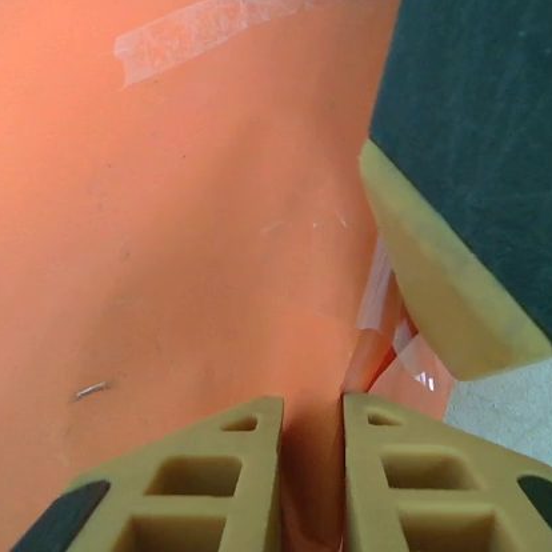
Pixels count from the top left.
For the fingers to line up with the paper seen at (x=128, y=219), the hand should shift 5.0 centimeters to the left.
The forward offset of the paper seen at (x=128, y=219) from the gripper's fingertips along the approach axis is 5.9 centimeters.
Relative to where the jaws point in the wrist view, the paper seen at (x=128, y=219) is 1.2 centimeters up.
